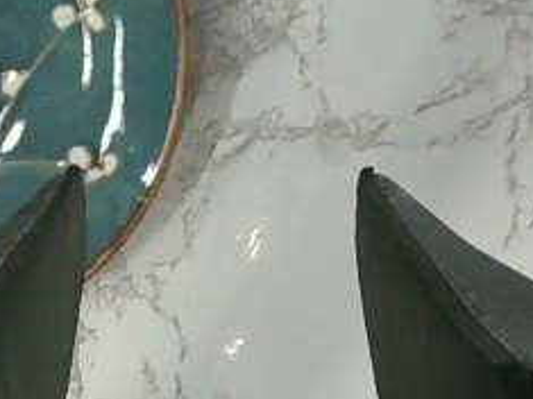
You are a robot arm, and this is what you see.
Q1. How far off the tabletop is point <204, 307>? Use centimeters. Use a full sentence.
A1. Relative to the tabletop, the height of point <204, 307> is 0.0 cm.

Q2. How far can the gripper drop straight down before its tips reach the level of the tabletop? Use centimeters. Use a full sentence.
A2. To bring its tips level with the tabletop, the hand must descend 13.9 cm.

